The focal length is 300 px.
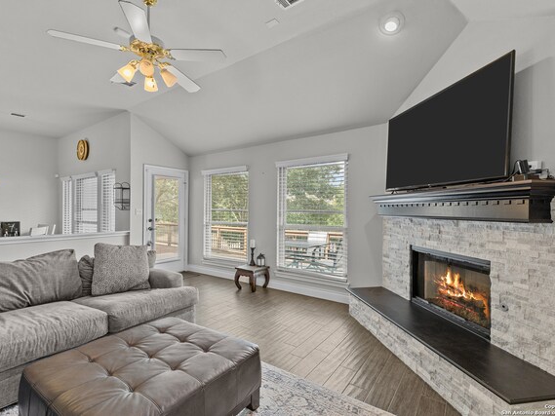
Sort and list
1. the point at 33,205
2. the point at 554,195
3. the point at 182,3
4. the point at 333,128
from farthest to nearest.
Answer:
the point at 33,205
the point at 333,128
the point at 182,3
the point at 554,195

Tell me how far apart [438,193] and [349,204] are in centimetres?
172

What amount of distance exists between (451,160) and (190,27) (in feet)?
8.74

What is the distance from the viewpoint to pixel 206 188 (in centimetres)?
593

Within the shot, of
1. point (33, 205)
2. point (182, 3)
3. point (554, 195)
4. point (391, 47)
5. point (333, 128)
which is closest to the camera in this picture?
point (554, 195)

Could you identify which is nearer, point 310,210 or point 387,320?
point 387,320

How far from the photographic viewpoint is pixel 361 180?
4123 millimetres

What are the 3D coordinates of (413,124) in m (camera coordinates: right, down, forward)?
(1.44, -0.89, 3.17)

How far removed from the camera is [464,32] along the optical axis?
8.60 ft

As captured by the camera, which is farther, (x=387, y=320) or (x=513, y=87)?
(x=387, y=320)

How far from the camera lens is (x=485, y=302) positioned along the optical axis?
8.08ft

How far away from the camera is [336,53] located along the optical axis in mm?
3116

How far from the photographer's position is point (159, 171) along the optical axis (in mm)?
5475

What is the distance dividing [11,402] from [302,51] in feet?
12.3

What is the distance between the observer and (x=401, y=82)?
329 centimetres

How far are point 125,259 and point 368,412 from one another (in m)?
2.55

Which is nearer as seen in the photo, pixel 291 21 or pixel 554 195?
pixel 554 195

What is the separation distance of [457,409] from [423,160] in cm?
209

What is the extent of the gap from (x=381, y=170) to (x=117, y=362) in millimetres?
3513

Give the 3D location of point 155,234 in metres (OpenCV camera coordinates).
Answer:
(-2.24, 0.48, 5.42)

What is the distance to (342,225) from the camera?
4344mm

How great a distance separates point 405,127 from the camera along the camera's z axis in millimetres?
3308

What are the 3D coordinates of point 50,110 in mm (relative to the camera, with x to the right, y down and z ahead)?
(-3878, -1665, 5017)
